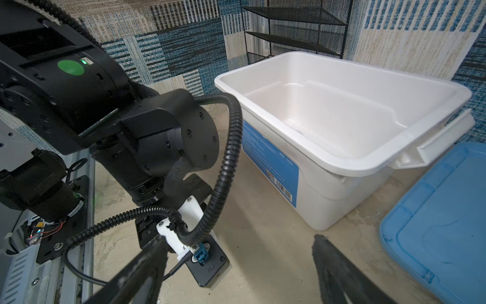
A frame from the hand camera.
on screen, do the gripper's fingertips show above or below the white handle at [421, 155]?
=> below
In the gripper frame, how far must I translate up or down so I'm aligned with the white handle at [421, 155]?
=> 1.4 centimeters up
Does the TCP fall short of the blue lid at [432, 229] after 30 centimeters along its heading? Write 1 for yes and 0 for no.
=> 0
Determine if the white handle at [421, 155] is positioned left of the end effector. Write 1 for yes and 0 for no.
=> 0
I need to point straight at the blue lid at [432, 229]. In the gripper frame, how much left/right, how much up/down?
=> 29.0 centimeters right, then 12.7 centimeters down
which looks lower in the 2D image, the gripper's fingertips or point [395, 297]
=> point [395, 297]
